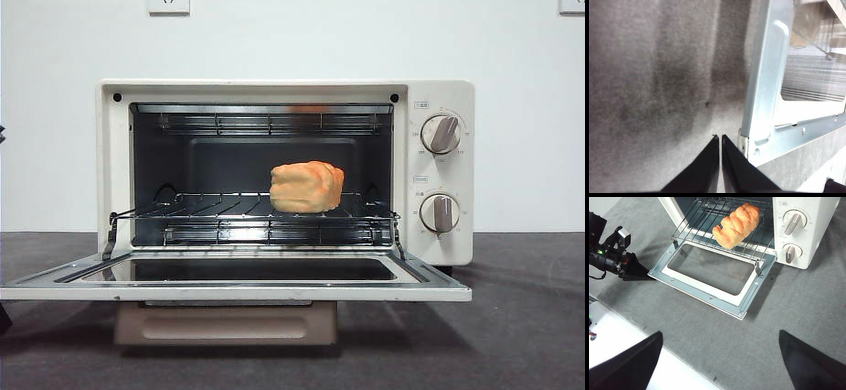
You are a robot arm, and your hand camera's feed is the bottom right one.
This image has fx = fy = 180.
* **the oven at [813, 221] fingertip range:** 0.24 metres
